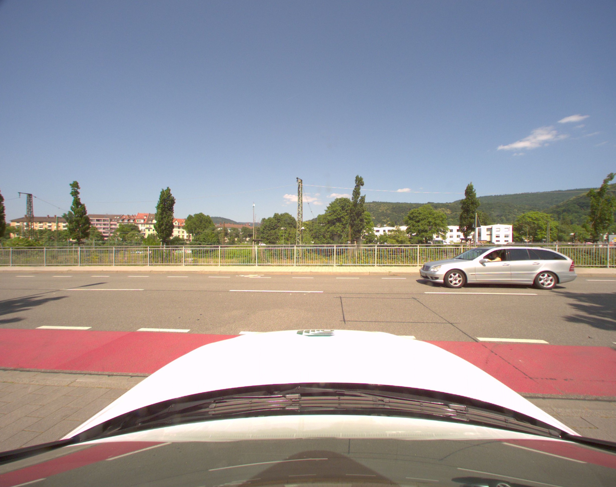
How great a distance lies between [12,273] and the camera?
1293 centimetres

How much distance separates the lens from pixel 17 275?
12016 millimetres

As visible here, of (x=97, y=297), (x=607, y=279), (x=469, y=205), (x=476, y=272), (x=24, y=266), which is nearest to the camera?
(x=97, y=297)

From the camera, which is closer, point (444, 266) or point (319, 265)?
point (444, 266)

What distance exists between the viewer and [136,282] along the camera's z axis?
9.36 metres

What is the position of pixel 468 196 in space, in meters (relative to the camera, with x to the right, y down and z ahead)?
(10.11, -2.94, 14.91)

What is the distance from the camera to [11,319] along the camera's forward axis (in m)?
4.89

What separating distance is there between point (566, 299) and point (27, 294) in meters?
15.5

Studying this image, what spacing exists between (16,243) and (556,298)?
130 ft

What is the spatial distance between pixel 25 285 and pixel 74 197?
11.9 meters

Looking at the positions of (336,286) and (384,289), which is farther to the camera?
(336,286)

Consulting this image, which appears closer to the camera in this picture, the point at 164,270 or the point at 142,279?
the point at 142,279

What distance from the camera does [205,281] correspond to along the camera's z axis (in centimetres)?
934

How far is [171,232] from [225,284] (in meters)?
11.3

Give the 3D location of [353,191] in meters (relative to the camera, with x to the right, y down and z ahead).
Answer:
(2.82, -3.42, 15.77)

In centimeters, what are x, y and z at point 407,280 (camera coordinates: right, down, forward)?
(388, 153, 943)

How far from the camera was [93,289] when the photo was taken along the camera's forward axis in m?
7.90

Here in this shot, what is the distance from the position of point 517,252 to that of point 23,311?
1385cm

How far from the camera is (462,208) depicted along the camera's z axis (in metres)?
15.1

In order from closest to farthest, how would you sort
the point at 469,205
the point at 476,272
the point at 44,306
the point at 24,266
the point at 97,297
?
the point at 44,306 < the point at 97,297 < the point at 476,272 < the point at 469,205 < the point at 24,266

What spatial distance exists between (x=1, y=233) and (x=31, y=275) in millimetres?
12143

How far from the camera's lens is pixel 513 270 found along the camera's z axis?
24.5ft

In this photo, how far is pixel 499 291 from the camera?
6.97 metres
